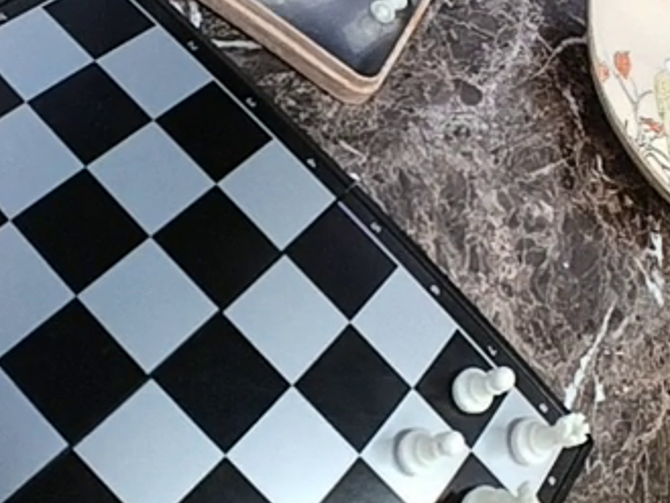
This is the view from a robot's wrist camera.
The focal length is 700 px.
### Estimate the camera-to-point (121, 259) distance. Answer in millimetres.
207mm.

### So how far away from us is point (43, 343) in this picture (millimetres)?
186mm.

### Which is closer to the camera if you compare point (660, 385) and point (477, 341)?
Point (477, 341).

